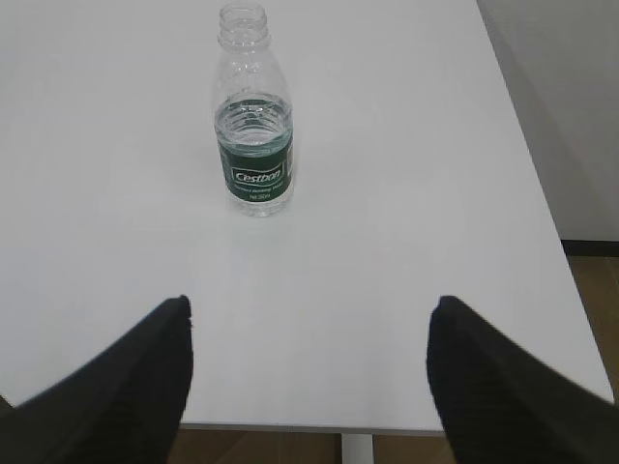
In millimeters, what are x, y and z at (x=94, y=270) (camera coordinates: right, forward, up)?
(-172, 379, -44)

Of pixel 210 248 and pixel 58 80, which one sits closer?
pixel 210 248

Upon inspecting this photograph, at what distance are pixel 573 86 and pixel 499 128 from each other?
43.4 centimetres

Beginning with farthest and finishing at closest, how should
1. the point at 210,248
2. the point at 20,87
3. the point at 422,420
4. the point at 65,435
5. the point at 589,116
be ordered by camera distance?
the point at 589,116 > the point at 20,87 > the point at 210,248 > the point at 422,420 > the point at 65,435

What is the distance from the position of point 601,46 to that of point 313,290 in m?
0.674

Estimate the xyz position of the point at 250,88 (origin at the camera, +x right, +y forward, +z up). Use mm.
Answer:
(-42, 324, 86)

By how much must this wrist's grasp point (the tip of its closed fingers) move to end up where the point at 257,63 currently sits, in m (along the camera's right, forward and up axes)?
(-0.035, 0.196, 0.126)

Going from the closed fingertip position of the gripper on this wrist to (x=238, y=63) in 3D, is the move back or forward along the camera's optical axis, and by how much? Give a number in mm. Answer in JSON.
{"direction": "forward", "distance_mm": 194}

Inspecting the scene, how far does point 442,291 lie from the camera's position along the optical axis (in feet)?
1.232

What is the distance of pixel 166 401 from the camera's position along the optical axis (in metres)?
0.101

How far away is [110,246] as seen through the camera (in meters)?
0.393

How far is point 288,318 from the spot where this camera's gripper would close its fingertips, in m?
0.244

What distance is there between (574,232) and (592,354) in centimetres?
94.2

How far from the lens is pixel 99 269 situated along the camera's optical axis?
1.246ft

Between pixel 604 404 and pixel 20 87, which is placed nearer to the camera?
pixel 604 404

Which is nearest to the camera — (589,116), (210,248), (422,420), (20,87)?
(422,420)

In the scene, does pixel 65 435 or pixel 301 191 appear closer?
pixel 65 435

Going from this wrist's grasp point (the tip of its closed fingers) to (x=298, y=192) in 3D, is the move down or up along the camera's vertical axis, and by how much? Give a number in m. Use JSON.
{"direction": "up", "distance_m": 0.045}

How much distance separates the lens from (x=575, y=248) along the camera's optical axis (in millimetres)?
1235

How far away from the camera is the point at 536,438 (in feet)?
0.223

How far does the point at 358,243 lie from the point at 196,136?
0.649ft

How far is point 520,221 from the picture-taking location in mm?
418

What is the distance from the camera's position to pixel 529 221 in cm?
41.8

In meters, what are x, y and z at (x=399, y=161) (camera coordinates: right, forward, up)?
(0.085, 0.459, 0.051)

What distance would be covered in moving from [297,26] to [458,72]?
0.667ft

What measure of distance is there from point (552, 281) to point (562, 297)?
0.046ft

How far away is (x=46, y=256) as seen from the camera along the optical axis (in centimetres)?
38.6
